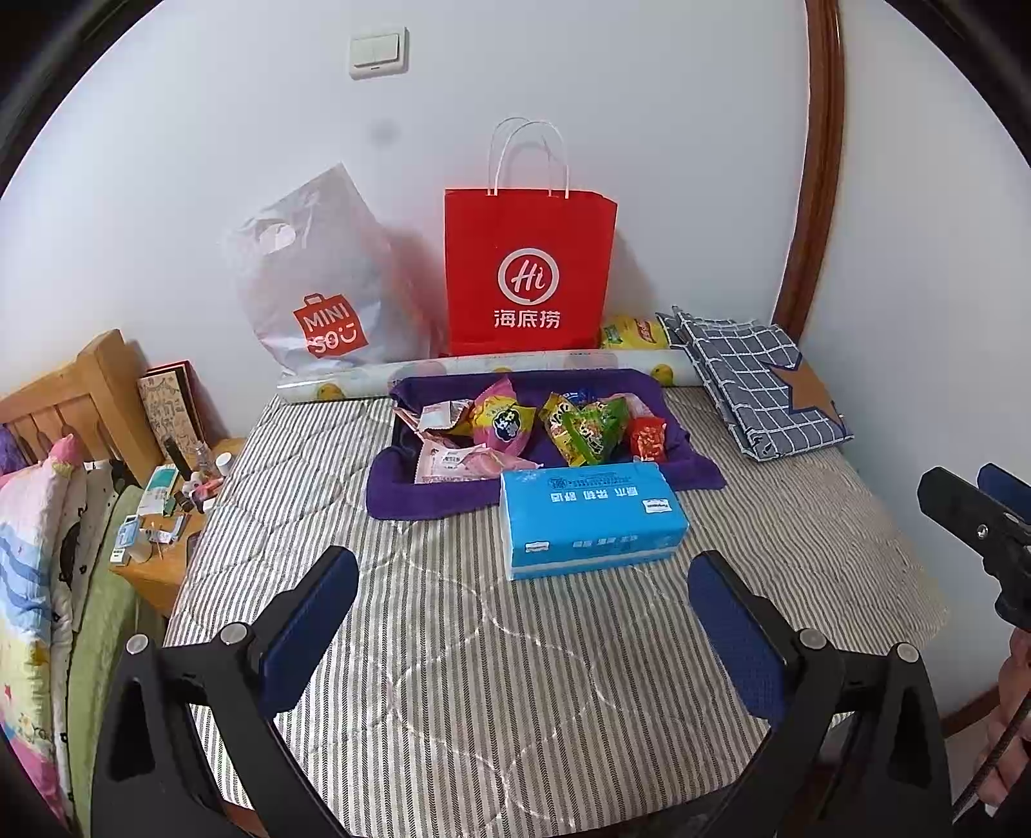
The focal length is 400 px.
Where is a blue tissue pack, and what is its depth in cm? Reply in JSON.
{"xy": [588, 516], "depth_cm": 32.0}
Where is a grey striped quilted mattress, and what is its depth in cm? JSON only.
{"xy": [467, 702], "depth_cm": 24.4}
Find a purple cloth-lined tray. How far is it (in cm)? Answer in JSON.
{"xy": [392, 496], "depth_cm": 36.6}
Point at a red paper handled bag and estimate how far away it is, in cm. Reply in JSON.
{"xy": [524, 254], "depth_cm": 49.7}
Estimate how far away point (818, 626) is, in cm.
28.0
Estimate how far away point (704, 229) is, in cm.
59.8
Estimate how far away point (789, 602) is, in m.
0.306
